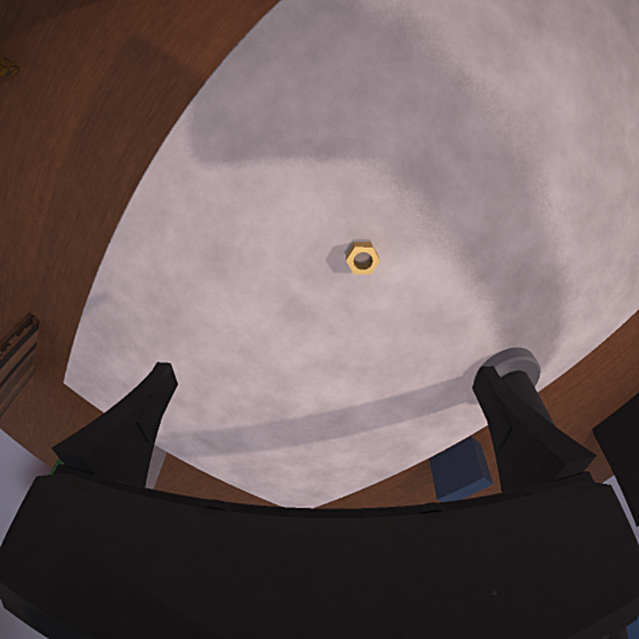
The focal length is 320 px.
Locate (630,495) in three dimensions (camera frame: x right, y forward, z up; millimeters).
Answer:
(2139, 1231, -1213)

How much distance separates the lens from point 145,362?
373 millimetres

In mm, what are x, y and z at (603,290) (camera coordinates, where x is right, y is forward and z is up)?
(343, 284, 35)

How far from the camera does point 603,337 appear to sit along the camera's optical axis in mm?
322

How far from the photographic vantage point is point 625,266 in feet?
0.862

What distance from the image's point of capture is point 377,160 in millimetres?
236

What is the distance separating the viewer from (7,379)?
1267 mm

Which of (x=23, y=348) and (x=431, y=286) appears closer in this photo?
(x=431, y=286)

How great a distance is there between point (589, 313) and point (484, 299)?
0.166m

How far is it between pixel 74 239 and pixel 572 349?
170.3 centimetres

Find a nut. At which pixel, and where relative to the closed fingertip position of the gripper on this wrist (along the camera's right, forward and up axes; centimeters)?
[365, 266], offset (3.9, 18.4, 6.6)

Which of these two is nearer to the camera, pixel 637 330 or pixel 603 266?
pixel 603 266

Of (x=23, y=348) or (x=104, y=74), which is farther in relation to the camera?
(x=23, y=348)

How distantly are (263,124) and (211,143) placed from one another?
46 mm

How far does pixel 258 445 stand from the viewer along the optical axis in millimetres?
458

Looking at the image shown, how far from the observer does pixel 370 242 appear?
0.904ft

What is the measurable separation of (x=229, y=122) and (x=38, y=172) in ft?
4.866

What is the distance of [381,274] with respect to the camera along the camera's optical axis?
294 millimetres
